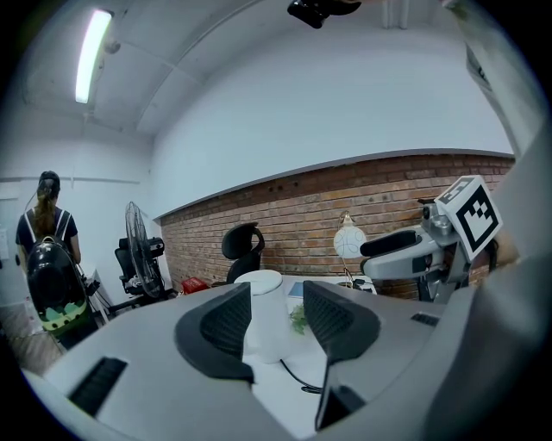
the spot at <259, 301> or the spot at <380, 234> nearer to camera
The spot at <259, 301>
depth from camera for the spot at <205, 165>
Roughly 101.7 centimetres
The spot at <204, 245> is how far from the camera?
Roughly 127.3 centimetres
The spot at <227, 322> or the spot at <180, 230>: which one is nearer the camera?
The spot at <227, 322>
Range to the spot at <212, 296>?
Roughly 6.9 centimetres
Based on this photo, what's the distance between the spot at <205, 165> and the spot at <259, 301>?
Roughly 116.9 centimetres
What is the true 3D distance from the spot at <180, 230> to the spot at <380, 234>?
Roughly 206.0 centimetres
